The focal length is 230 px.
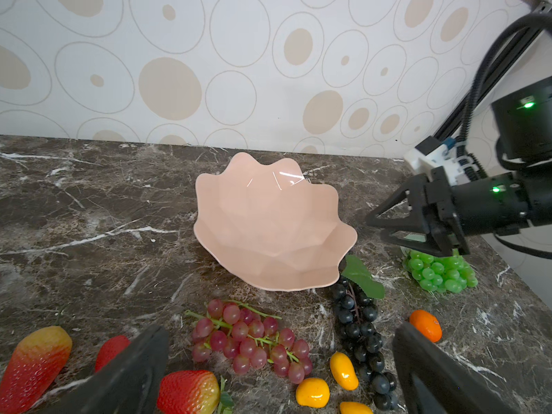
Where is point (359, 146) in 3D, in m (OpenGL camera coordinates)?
(0.243, 0.165, -0.672)

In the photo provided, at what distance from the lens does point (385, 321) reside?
356 mm

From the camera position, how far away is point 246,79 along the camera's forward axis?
18.04 inches

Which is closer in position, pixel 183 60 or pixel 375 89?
pixel 183 60

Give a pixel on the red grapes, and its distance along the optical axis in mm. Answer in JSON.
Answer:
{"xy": [248, 340], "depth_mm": 253}

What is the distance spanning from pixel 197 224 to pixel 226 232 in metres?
0.064

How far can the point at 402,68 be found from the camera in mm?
536

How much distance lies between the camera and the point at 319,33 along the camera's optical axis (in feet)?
1.437

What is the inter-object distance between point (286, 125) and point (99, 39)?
0.360 metres

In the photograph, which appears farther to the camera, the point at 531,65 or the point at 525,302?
the point at 531,65

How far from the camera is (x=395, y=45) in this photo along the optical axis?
1.614ft

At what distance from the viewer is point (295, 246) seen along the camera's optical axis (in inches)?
15.48

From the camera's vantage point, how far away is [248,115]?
51.1 centimetres

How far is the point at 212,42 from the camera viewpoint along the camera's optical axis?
0.399 metres

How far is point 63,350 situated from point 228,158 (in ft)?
1.224

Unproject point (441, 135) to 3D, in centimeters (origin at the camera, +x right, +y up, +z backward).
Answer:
(51.4, 20.7, -71.0)

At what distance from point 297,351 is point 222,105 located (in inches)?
16.98

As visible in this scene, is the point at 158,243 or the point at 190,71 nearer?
the point at 158,243
